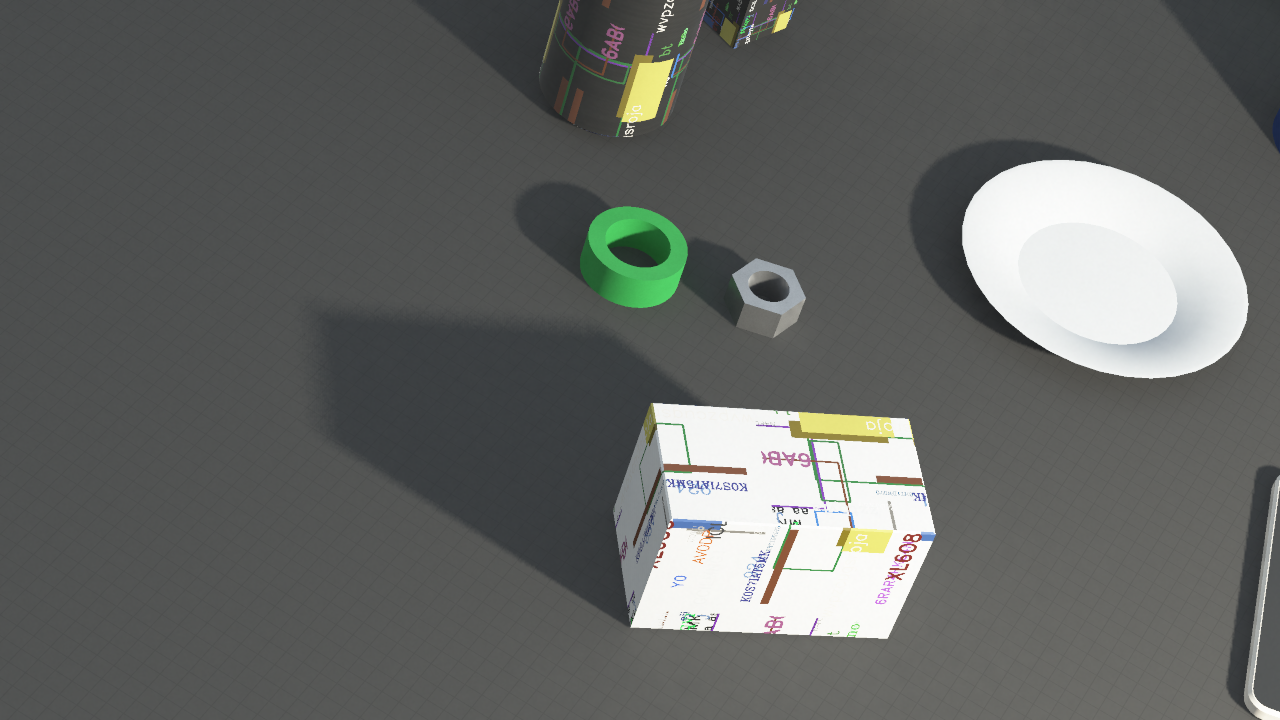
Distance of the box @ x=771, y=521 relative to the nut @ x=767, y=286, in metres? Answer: 0.22
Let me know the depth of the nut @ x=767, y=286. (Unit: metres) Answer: 1.56
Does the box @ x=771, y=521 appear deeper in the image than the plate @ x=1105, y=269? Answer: no
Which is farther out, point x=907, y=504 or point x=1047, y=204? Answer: point x=1047, y=204
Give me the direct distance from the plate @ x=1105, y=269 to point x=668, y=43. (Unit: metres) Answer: 0.25
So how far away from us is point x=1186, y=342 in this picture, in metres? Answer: 1.60
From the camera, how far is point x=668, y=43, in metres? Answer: 1.57
